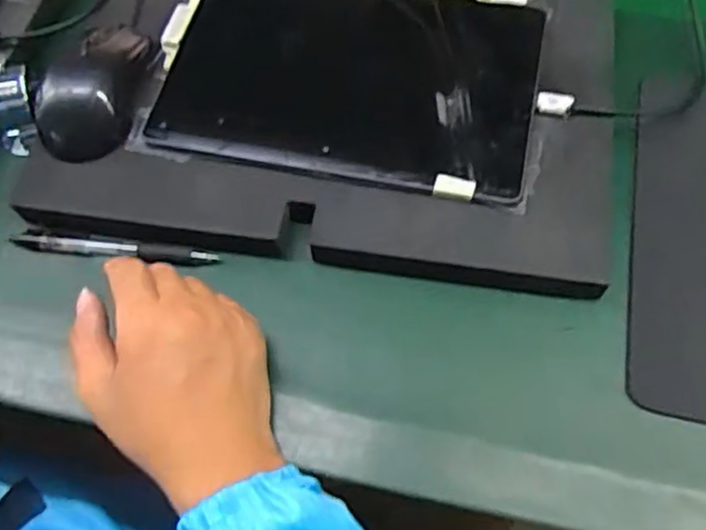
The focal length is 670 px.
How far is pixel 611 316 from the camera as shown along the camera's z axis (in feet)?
1.366

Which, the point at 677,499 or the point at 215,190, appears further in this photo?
the point at 215,190

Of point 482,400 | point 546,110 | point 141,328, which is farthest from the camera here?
point 546,110

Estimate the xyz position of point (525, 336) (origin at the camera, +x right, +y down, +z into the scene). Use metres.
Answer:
(0.106, 0.044, 0.414)

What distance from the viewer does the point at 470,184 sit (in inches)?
16.37

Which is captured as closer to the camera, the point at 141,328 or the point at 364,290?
the point at 141,328

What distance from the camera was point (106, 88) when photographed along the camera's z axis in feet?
1.513

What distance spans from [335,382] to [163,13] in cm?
29.3

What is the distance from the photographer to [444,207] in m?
0.424

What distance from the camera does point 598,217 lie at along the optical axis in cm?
43.5

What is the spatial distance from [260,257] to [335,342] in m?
0.075

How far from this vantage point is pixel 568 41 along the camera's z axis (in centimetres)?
46.2

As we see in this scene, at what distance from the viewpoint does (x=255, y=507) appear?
331 mm

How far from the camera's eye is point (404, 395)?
0.402 metres

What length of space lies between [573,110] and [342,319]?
206 millimetres

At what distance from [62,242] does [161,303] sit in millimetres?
137

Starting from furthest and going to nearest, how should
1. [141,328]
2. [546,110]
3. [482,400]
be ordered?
[546,110], [482,400], [141,328]

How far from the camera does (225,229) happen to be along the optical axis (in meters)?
0.424

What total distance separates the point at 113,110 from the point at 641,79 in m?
0.379

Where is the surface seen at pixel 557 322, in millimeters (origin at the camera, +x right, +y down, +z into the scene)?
(126, 35, 416)

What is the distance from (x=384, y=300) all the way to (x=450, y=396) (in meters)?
0.073

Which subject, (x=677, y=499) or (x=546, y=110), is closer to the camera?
(x=677, y=499)

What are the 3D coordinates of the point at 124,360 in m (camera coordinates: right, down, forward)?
(-0.118, 0.049, 0.348)
